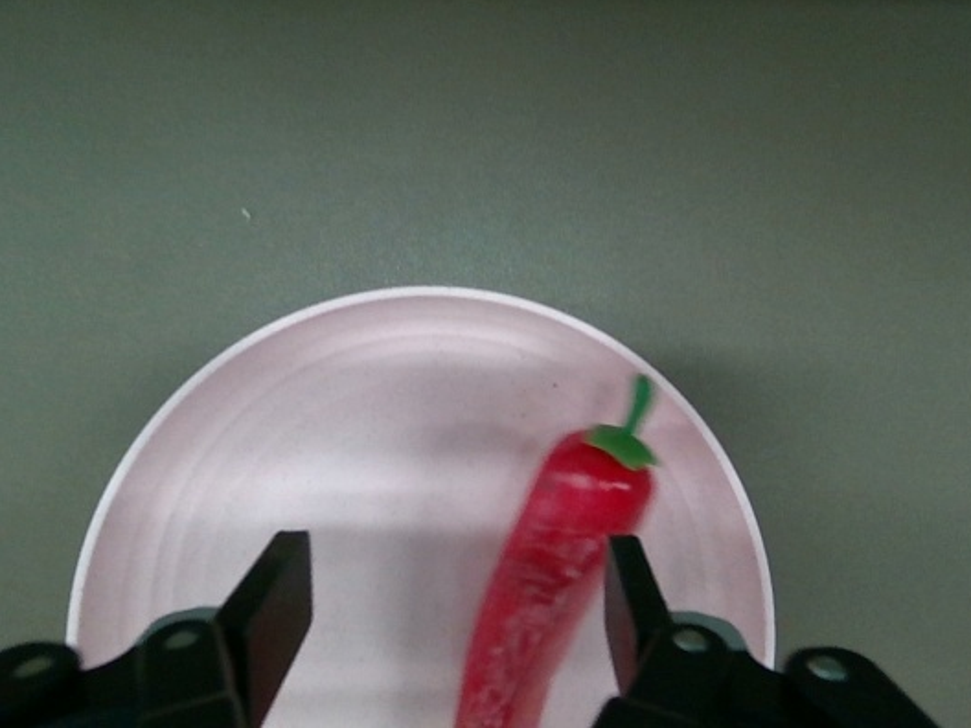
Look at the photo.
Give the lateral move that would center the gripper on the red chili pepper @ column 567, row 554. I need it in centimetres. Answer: 2.9 right
